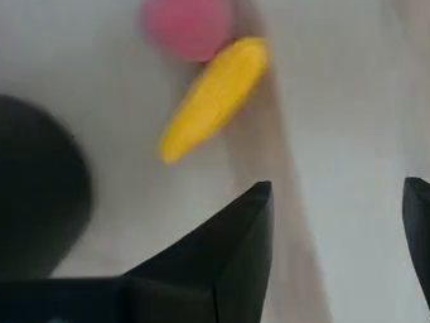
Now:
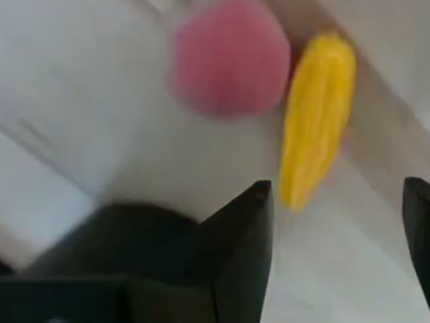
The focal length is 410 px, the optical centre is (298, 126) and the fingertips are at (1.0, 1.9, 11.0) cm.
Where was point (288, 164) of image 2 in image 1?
[181, 120]
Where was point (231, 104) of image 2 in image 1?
[173, 46]
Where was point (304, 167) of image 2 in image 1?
[192, 126]
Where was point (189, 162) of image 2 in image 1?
[97, 84]
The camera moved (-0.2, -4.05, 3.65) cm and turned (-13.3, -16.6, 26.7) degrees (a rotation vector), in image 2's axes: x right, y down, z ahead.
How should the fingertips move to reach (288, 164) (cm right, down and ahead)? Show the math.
Match in image 1: (181, 120)
Lens distortion: small
Without the rotation = (181, 120) rotated by (13.3, 16.6, -26.7) degrees = (286, 54)
Shift in y = 54 - 164 = -110 px
Pixels from centre = 54 - 126 = -72 px
Depth = (focal length · move down - pixels from centre · move ahead) / shift = (410 · (-4.05) - (-72) · 3.65) / (-110) = (-1660.5 - (-262.8)) / (-110) = -1397.7 / (-110) = 12.7 cm
Right of the camera = (x - centre x) · depth / focal length = (288 - 298) · 12.7 / 410 = -0.3 cm
Down from the camera = (y - centre y) · depth / focal length = (164 - 126) · 12.7 / 410 = 1.2 cm
Offset = (right, down, depth) - fingertips = (-0.3, 1.2, 12.7) - (1.0, 1.9, 11.0) = (-1.3, -0.7, 1.7) cm
Is that point where the fingertips would close? no
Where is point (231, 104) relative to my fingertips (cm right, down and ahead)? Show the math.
Match in image 1: (173, 46)
Lens distortion: small
Without the rotation = (173, 46) rotated by (13.3, 16.6, -26.7) degrees = (244, -9)
Shift in y = -9 - 104 = -113 px
Pixels from centre = -9 - 126 = -135 px
Depth = (focal length · move down - pixels from centre · move ahead) / shift = (410 · (-4.05) - (-135) · 3.65) / (-113) = (-1660.5 - (-492.75)) / (-113) = -1167.75 / (-113) = 10.3 cm
Right of the camera = (x - centre x) · depth / focal length = (231 - 298) · 10.3 / 410 = -1.7 cm
Down from the camera = (y - centre y) · depth / focal length = (104 - 126) · 10.3 / 410 = -0.6 cm
Offset = (right, down, depth) - fingertips = (-1.7, -0.6, 10.3) - (1.0, 1.9, 11.0) = (-2.7, -2.5, -0.7) cm
Is that point where the fingertips would close? no
